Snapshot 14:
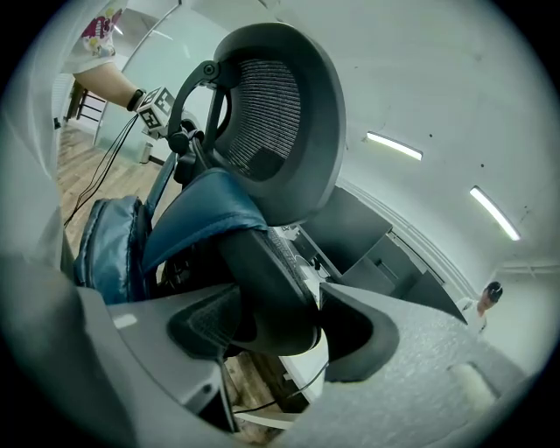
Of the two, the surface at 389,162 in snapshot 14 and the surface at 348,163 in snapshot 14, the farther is the surface at 348,163 in snapshot 14.
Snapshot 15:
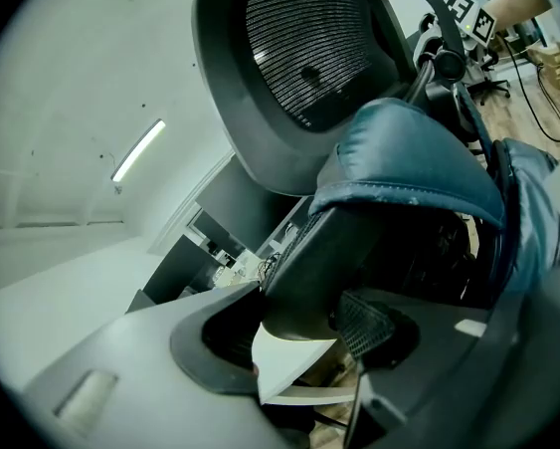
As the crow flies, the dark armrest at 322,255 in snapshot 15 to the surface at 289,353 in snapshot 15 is 1.2 feet.
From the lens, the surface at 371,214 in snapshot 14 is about 1.7 feet away.
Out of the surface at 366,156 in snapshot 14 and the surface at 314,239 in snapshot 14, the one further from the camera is the surface at 366,156 in snapshot 14.
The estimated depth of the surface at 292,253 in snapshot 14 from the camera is 2.3 feet.
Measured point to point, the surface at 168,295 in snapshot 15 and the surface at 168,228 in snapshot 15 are 8.1 feet apart.
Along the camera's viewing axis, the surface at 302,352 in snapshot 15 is 0.9 feet out.
